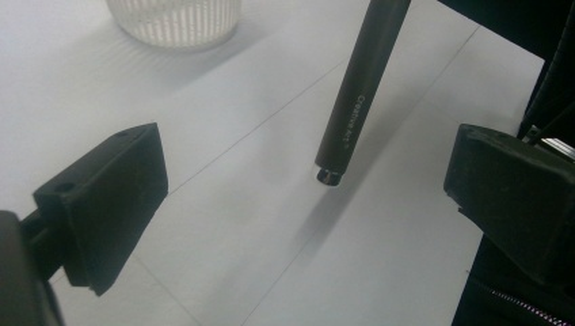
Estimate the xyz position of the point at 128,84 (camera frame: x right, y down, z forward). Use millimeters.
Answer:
(-134, -66, 246)

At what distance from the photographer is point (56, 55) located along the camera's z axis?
0.803 feet

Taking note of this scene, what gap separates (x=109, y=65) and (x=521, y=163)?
11.43 inches

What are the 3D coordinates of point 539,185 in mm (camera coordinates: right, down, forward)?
(55, 5, 64)

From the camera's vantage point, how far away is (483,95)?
13.99 inches

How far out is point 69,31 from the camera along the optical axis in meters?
0.262

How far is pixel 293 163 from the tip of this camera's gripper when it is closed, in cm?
13.3

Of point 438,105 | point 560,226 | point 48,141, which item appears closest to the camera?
point 560,226

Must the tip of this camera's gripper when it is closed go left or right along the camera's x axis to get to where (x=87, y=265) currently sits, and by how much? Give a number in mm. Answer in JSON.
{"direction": "left", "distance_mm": 46}

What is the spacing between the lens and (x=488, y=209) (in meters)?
0.077

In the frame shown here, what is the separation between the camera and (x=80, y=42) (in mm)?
258

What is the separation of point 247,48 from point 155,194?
10.03 inches

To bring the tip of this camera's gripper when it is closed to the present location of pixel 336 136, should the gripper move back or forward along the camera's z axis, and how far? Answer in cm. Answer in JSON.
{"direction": "forward", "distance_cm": 5.1}

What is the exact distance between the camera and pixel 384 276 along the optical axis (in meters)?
0.207

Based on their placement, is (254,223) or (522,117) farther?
(522,117)

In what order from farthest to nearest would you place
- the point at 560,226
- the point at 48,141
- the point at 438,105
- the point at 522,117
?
the point at 522,117 → the point at 438,105 → the point at 48,141 → the point at 560,226

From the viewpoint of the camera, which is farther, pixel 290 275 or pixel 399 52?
pixel 399 52

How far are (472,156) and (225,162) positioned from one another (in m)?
0.176

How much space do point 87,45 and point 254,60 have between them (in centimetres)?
14.9

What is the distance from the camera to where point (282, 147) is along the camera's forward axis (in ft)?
0.810

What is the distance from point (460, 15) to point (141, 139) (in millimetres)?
549

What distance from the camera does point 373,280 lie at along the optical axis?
0.203 metres

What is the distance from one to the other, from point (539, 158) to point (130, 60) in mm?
291

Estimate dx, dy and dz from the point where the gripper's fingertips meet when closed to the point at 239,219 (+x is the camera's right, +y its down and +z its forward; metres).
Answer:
(-0.038, 0.044, 0.098)

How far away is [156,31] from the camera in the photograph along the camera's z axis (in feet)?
0.845

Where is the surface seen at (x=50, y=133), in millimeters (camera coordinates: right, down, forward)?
(-169, -21, 208)

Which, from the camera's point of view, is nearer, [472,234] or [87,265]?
[87,265]
